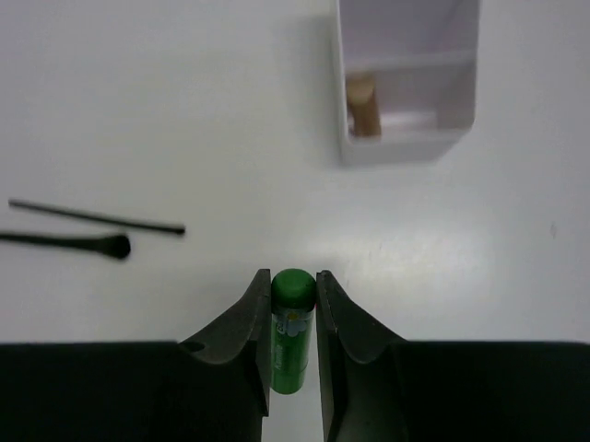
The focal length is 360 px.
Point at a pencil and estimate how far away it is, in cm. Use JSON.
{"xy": [97, 217], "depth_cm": 33.6}
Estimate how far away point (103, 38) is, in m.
0.362
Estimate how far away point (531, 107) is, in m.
0.329
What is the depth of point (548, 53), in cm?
33.4
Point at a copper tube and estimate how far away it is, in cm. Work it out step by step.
Location: (361, 106)
Edge pixels: (358, 72), (367, 137)
Apparent size = sqrt((367 - 358)**2 + (137 - 72)**2) = 66 px
True size ~ 4.6 cm
Depth = focal length * true size / apparent size = 360 * 4.6 / 66 = 25.1 cm
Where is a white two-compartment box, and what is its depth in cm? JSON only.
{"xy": [406, 138], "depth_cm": 26.2}
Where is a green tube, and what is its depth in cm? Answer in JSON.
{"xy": [292, 322], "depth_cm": 13.2}
